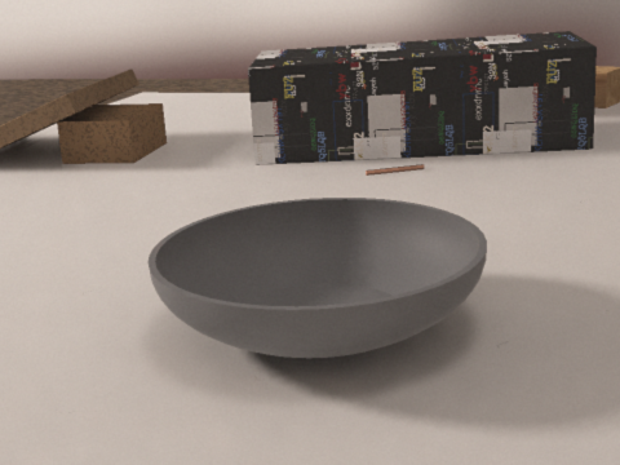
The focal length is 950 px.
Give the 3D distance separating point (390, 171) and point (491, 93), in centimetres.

8.1

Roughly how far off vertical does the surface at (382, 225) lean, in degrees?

26

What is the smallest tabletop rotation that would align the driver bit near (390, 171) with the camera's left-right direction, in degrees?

10

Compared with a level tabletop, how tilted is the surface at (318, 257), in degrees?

35

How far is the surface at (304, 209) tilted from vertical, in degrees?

8

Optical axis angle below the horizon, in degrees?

18

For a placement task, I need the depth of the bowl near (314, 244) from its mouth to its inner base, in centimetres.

2.9

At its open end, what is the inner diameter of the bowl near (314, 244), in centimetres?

11.9

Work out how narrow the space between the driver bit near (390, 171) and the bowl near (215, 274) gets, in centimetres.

16.0

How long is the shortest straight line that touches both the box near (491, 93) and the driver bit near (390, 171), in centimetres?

2.7

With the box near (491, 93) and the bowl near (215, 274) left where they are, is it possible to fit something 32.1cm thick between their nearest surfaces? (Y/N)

N.

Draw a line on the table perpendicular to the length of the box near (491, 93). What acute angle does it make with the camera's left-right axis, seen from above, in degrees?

86

